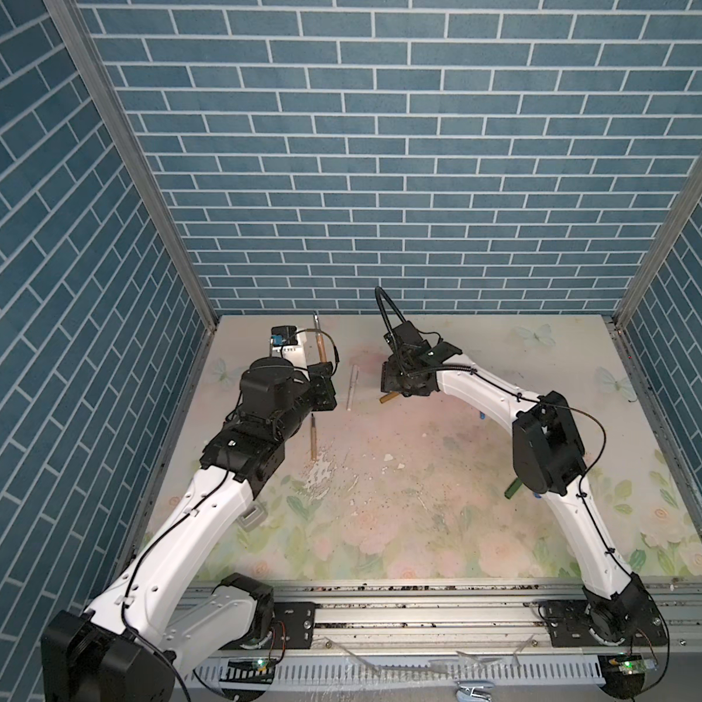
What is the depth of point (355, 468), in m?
0.95
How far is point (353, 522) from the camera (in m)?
0.87
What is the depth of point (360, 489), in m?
0.92
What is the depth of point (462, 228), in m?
1.05
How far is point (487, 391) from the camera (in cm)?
67.0
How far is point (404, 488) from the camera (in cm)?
91.6
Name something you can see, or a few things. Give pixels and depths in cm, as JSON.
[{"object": "green pen cap", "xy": [511, 489], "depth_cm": 91.1}]
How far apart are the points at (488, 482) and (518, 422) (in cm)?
37.3
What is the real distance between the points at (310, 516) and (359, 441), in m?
0.19
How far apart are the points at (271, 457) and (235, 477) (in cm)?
5.2
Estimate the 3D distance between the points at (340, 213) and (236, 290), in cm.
39.7
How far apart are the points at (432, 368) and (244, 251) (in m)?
0.65
